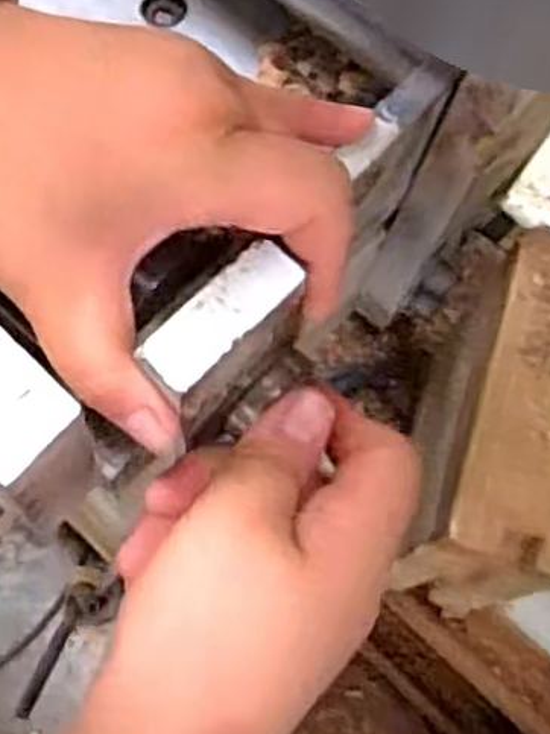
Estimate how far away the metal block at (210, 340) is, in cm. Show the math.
Endpoints: (164, 391), (302, 269)
Real span ≈ 5.2 cm
Span in pixels = √((302 − 164)² + (391 − 269)²) = 184 px
Focal length ≈ 1030 px
Distance = focal length × real span ÷ span in pixels = 1030 × 5.2 ÷ 184 = 29.1 cm
